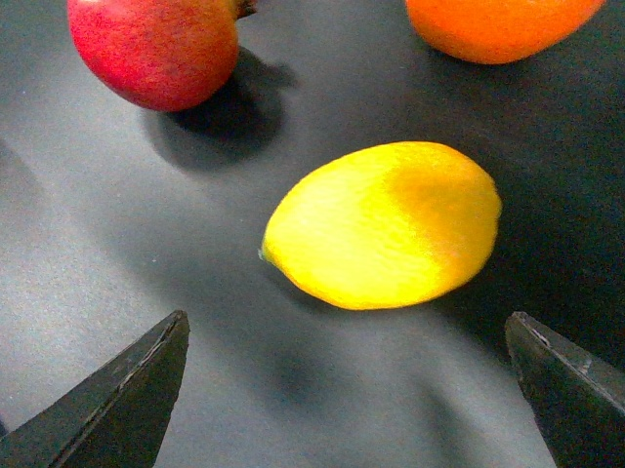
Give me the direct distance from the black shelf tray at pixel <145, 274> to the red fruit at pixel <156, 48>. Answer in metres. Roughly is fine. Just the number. 0.10
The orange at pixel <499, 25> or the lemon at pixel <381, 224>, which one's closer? lemon
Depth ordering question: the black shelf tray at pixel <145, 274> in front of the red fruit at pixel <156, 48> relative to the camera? No.
